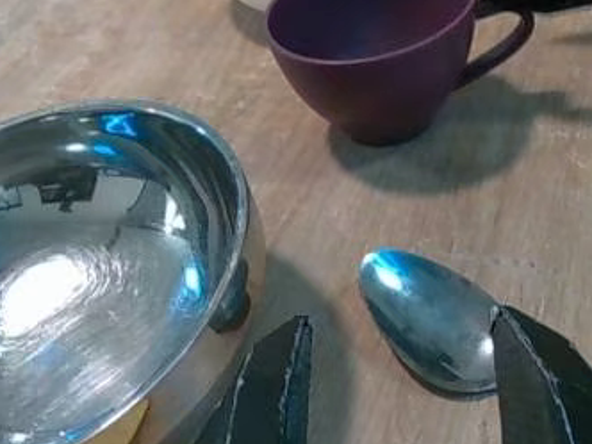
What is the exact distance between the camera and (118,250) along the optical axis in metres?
0.273

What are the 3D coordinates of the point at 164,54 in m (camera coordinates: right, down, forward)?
(-0.079, -0.101, 0.444)

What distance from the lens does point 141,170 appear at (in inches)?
11.08

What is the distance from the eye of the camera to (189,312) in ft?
0.816

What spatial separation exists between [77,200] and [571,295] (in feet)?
0.621

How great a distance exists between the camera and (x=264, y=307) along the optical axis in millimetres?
289

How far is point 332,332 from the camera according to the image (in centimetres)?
27.2

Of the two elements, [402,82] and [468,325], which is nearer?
[468,325]

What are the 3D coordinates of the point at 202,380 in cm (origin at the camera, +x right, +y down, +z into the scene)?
(-2.7, 4.7, 21.4)

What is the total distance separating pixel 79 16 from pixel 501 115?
0.313m

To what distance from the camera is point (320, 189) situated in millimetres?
329

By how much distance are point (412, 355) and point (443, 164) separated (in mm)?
108

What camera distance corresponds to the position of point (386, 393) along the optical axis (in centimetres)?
24.9

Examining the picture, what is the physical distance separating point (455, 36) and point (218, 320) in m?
0.156

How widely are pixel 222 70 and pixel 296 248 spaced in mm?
153

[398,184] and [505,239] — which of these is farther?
[398,184]

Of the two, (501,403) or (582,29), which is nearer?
(501,403)

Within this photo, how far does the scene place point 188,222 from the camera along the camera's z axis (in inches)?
10.62

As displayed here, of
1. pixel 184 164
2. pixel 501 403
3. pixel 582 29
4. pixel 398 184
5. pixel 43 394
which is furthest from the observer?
pixel 582 29

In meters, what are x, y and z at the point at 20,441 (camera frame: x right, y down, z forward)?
(-0.085, 0.068, 0.226)

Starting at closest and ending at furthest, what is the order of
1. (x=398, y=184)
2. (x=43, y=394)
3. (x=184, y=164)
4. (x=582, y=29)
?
(x=43, y=394) < (x=184, y=164) < (x=398, y=184) < (x=582, y=29)

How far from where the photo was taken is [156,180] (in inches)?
11.00

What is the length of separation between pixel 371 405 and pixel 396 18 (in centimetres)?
19.0
